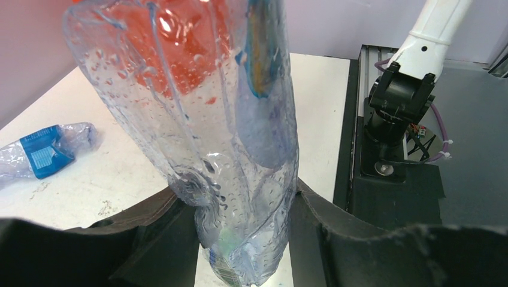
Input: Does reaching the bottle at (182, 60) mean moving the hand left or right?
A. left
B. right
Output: A
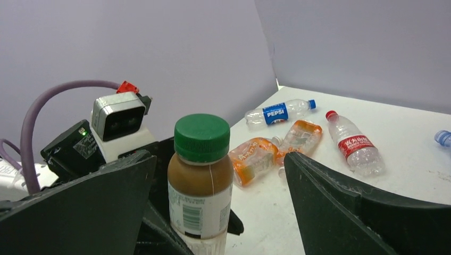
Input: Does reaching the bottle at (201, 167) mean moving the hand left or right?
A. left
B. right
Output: A
